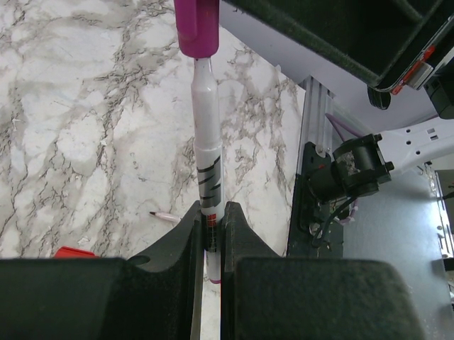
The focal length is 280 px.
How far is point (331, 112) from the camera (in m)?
0.680
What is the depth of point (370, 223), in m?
0.589
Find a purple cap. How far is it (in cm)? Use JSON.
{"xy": [197, 15], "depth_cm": 6.5}
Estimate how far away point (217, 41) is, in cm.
7.4
